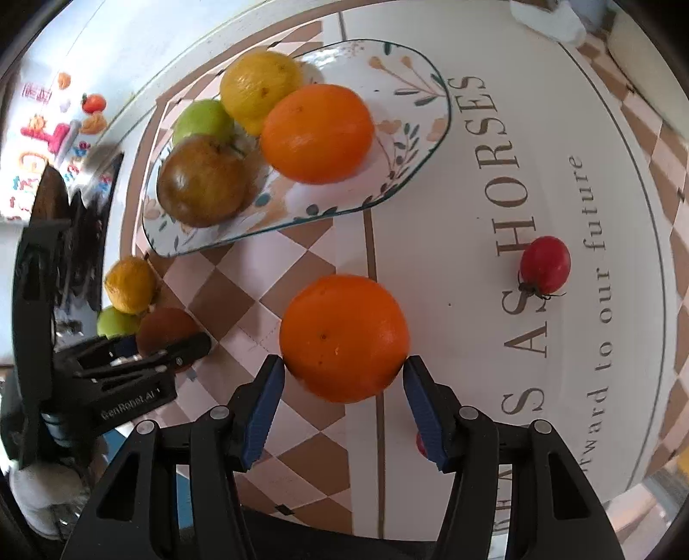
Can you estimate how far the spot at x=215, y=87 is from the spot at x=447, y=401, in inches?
14.7 inches

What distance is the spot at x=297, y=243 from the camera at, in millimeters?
170 millimeters

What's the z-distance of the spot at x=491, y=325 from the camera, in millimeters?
129 millimeters

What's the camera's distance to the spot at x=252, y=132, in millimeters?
158 millimeters

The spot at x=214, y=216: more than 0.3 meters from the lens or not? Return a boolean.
false

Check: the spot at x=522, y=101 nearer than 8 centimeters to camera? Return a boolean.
false

